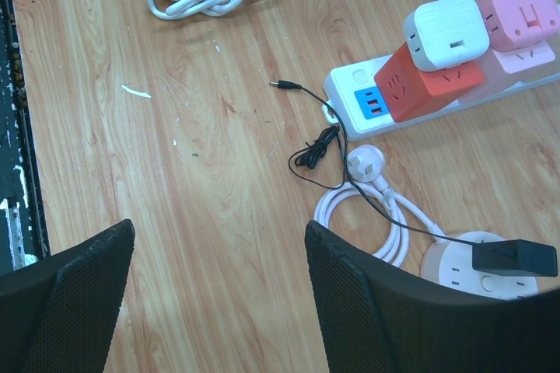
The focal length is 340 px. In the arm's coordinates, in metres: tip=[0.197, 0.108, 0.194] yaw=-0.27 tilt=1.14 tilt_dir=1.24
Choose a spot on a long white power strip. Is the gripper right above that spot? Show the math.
Long white power strip: pixel (350, 79)
Where the gripper would land: (198, 254)
Offset right in the picture ≈ 0.154 m
Offset up in the picture ≈ 0.184 m
Picture right, in the arm's axes = (cos(yaw), sin(yaw)) = (cos(-0.27), sin(-0.27)) = (0.964, -0.267)
Picture up, in the arm's axes = (-sin(yaw), cos(yaw)) = (0.267, 0.964)
Move = offset right * picture right + offset up * picture up = 0.154 * (0.964, -0.267) + 0.184 * (0.267, 0.964) = (0.198, 0.136) m
Target = tip + move = (0.197, 0.108) + (0.198, 0.136) = (0.395, 0.244) m
Length of the move = sqrt(0.198^2 + 0.136^2) = 0.240 m
Lined up (within 0.02 m)? 0.240 >= 0.02, so no
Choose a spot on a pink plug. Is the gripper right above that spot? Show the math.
Pink plug: pixel (522, 21)
Where the gripper would land: (198, 254)
Offset right in the picture ≈ 0.279 m
Offset up in the picture ≈ 0.204 m
Picture right, in the arm's axes = (cos(yaw), sin(yaw)) = (cos(-0.27), sin(-0.27)) = (0.964, -0.267)
Picture up, in the arm's axes = (-sin(yaw), cos(yaw)) = (0.267, 0.964)
Move = offset right * picture right + offset up * picture up = 0.279 * (0.964, -0.267) + 0.204 * (0.267, 0.964) = (0.323, 0.122) m
Target = tip + move = (0.197, 0.108) + (0.323, 0.122) = (0.520, 0.230) m
Length of the move = sqrt(0.323^2 + 0.122^2) = 0.345 m
Lined up (within 0.02 m)? 0.345 >= 0.02, so no
